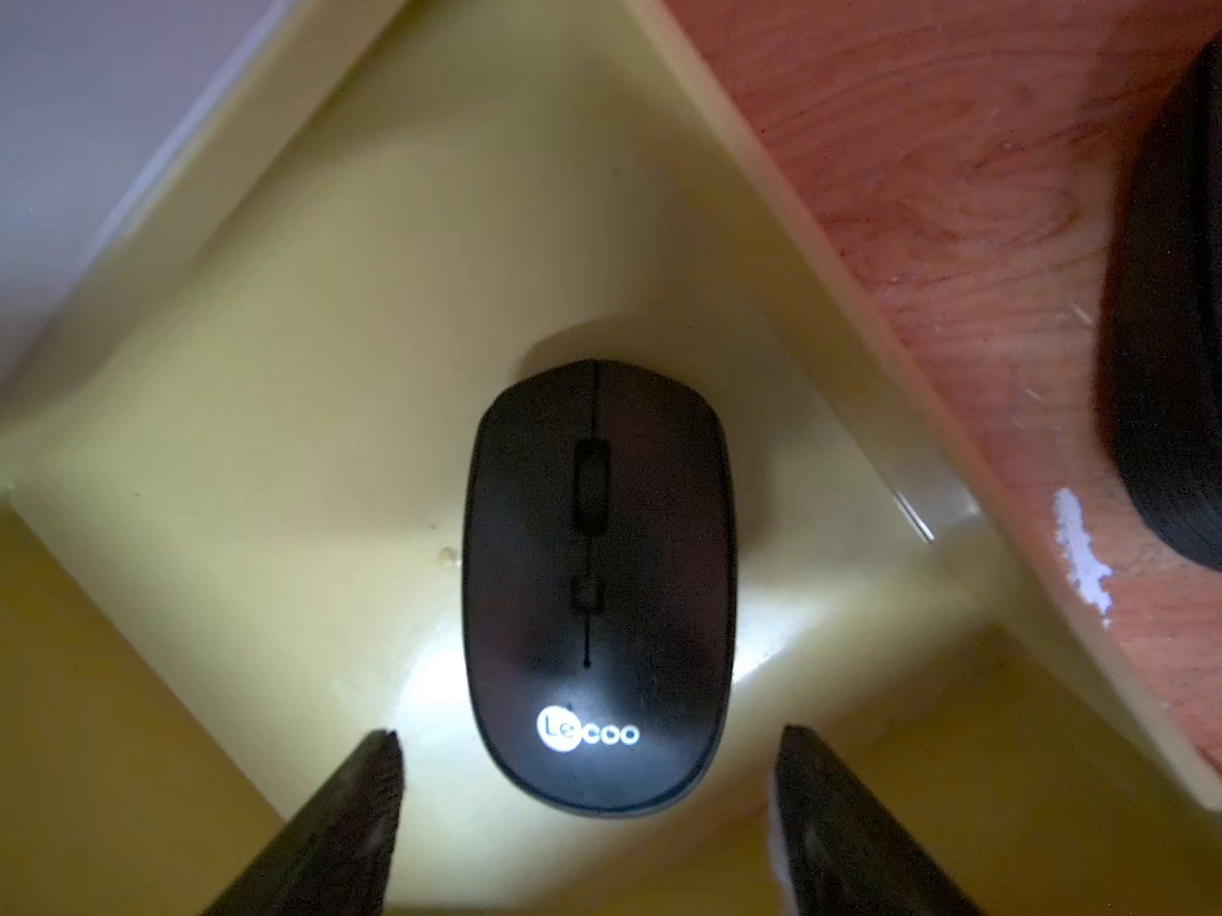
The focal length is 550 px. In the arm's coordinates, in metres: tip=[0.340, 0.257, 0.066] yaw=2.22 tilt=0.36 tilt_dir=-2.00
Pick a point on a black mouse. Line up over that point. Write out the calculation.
Black mouse: pixel (599, 587)
Where the gripper would land: (607, 727)
Error right in the image ~ -0.003 m
Error up in the image ~ 0.025 m
Image right, in the arm's axes = (cos(yaw), sin(yaw)) = (cos(2.22), sin(2.22)) = (-0.605, 0.797)
Image up, in the arm's axes = (-sin(yaw), cos(yaw)) = (-0.797, -0.605)
Move = error right * image right + error up * image up = -0.003 * (-0.605, 0.797) + 0.025 * (-0.797, -0.605) = (-0.018, -0.018) m
Goal = tip + move = (0.340, 0.257) + (-0.018, -0.018) = (0.322, 0.239) m
Distance to move = sqrt((-0.018)**2 + (-0.018)**2) = 0.025 m
Lined up before moving (within 0.02 m)? 0.025 >= 0.02, so no
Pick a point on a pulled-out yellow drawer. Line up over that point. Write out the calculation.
Pulled-out yellow drawer: pixel (232, 494)
Where the gripper would land: (607, 727)
Error right in the image ~ -0.110 m
Error up in the image ~ 0.031 m
Image right, in the arm's axes = (cos(yaw), sin(yaw)) = (cos(2.22), sin(2.22)) = (-0.605, 0.797)
Image up, in the arm's axes = (-sin(yaw), cos(yaw)) = (-0.797, -0.605)
Move = error right * image right + error up * image up = -0.110 * (-0.605, 0.797) + 0.031 * (-0.797, -0.605) = (0.042, -0.106) m
Goal = tip + move = (0.340, 0.257) + (0.042, -0.106) = (0.382, 0.151) m
Distance to move = sqrt(0.042**2 + (-0.106)**2) = 0.114 m
Lined up before moving (within 0.02 m)? 0.114 >= 0.02, so no
